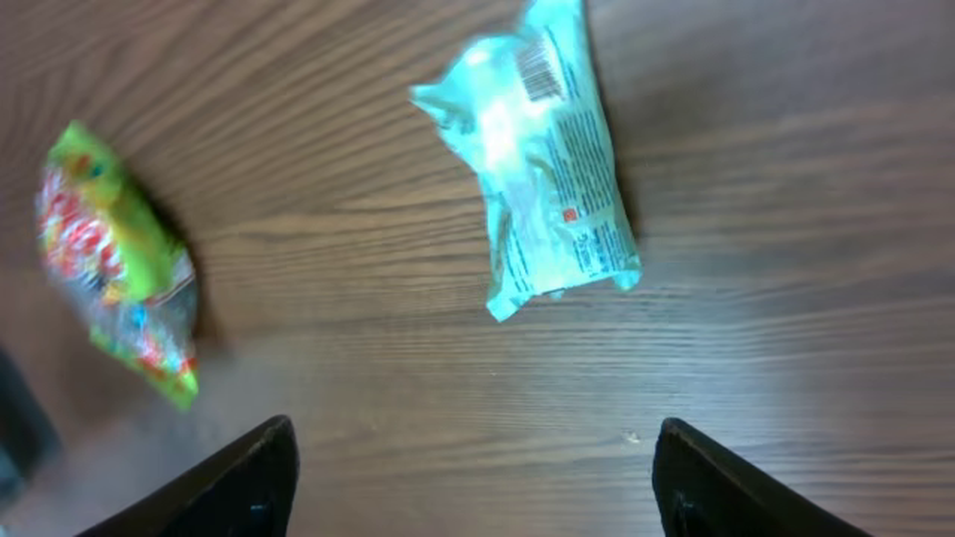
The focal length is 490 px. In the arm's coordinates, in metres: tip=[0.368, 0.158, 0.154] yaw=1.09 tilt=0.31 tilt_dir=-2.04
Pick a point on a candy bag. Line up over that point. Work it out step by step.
Candy bag: at (512, 105)
Spot straight below the gripper: (563, 236)
Error right in the picture ≈ -0.026 m
Error up in the picture ≈ 0.050 m
Picture right, in the arm's axes = (cos(yaw), sin(yaw)) = (cos(1.09), sin(1.09)) = (0.462, 0.887)
Picture up, in the arm's axes = (-sin(yaw), cos(yaw)) = (-0.887, 0.462)
Move = error right · picture right + error up · picture up = -0.026 · (0.462, 0.887) + 0.050 · (-0.887, 0.462) = (-0.056, 0.000) m
Goal = tip + move = (0.368, 0.158) + (-0.056, 0.000) = (0.312, 0.158) m
Distance to move = √((-0.056)² + 0.000²) = 0.056 m
Lined up before the move (within 0.02 m)? 0.056 ≥ 0.02, so no
